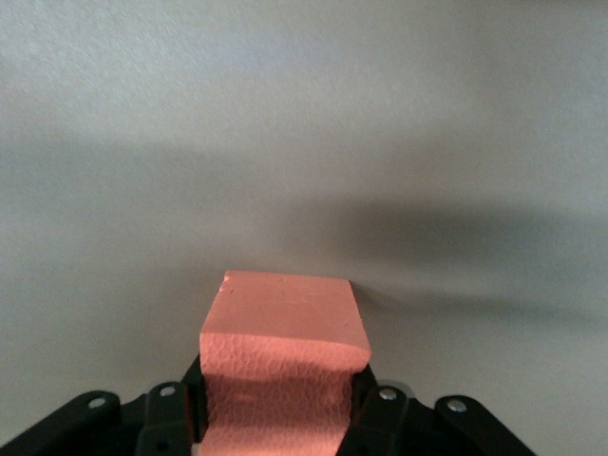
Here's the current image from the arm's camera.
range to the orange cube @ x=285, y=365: 0.127m.
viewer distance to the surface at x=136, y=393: 0.192m.
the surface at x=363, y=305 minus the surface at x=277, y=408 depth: 0.052m.
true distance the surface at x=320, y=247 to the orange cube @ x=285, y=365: 0.063m.
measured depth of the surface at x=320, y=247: 0.175m.
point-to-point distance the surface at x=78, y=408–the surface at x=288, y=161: 0.117m.
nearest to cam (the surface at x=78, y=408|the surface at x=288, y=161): The surface at x=78, y=408.
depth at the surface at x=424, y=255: 0.178m.
